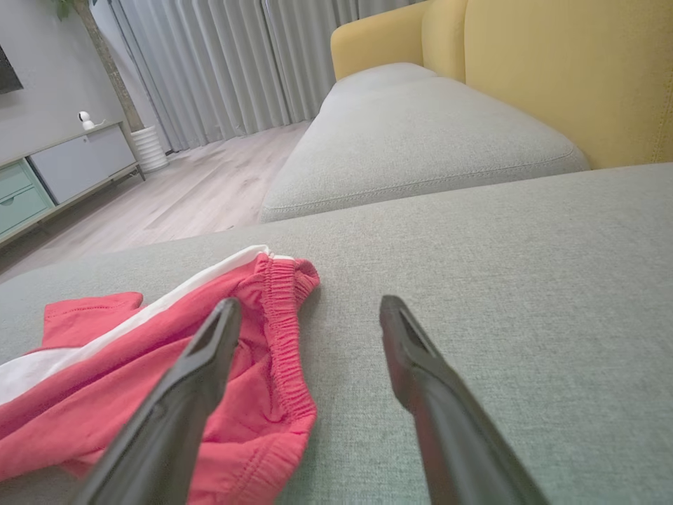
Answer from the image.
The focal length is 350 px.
distance camera the spot at x=25, y=182
1.83 m

Estimate depth: the spot at x=200, y=34.
3.26 m

Measure how much further back the spot at x=241, y=84 is relative to the spot at x=395, y=311.
3.36 m

How far away from the viewer does the spot at x=106, y=125 sit?
2.53 m

If you stretched a string from the spot at x=397, y=59 straight to the spot at x=395, y=311, how long would it be?
2.77 m

Tell me how far into the scene the spot at x=12, y=264 sits, measured from the camera.
1.73 m

If you stretched a string from the spot at x=106, y=125 straight to the spot at x=241, y=84, how long would it be?
1.40 m

